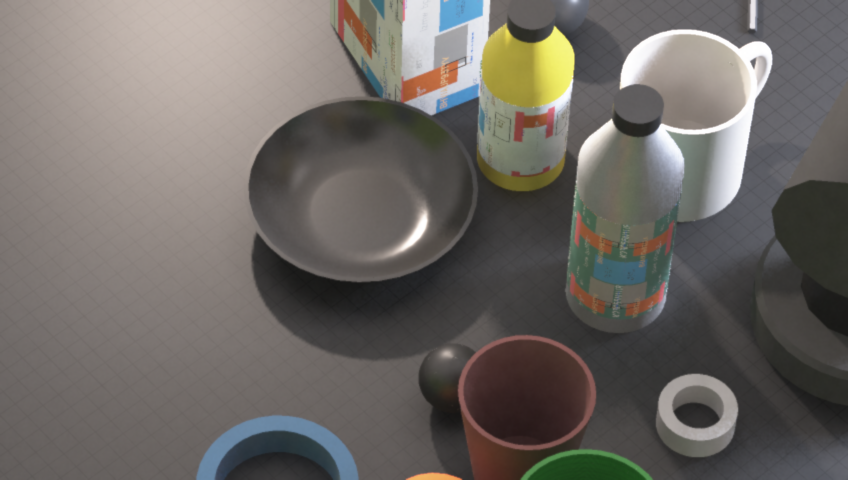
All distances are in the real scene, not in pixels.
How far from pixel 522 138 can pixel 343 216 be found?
0.128 metres

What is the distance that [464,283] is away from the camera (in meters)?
1.957

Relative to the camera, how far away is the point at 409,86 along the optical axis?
6.568ft

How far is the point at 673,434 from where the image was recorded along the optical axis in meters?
1.872

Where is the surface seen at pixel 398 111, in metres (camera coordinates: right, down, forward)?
(-0.017, -0.084, 2.009)

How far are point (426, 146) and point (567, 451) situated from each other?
315 millimetres

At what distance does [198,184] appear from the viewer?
6.564 feet

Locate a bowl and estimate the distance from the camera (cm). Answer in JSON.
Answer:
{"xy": [360, 189], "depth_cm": 199.6}

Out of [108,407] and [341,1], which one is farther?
[341,1]

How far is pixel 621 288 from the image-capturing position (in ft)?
6.226

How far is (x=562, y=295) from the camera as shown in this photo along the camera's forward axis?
1.953 metres

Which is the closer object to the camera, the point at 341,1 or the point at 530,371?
the point at 530,371

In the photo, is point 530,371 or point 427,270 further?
point 427,270

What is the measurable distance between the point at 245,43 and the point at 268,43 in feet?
0.051

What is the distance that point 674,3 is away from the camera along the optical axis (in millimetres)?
2103

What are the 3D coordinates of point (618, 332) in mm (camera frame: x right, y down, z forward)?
(123, 59, 1936)

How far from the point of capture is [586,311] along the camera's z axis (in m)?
1.930

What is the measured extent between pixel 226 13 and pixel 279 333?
0.269 m
